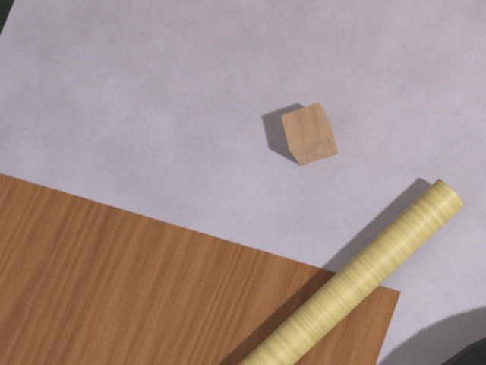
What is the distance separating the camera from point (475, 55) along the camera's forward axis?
66.8cm

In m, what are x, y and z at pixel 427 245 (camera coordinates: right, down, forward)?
(0.126, 0.043, 0.624)

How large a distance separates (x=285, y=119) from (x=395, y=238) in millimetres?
124

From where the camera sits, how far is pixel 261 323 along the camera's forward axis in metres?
0.642

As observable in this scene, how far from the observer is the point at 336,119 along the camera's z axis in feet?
2.254

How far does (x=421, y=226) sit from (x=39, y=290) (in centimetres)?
30.5

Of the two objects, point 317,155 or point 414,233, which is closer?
point 414,233

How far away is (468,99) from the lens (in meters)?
0.656

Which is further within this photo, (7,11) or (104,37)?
(7,11)

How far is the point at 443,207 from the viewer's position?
1.986ft

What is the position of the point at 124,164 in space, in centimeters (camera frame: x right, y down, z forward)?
(-9.6, -1.4, 73.7)

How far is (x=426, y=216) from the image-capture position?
0.605m

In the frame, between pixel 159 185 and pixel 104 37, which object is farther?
pixel 104 37

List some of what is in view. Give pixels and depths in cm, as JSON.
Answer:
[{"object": "block", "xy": [309, 134], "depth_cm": 65.5}]

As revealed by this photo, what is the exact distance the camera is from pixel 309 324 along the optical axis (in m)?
0.603

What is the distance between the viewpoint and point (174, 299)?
2.208 feet

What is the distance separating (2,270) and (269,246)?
0.227 m

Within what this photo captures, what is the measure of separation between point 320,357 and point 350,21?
266mm
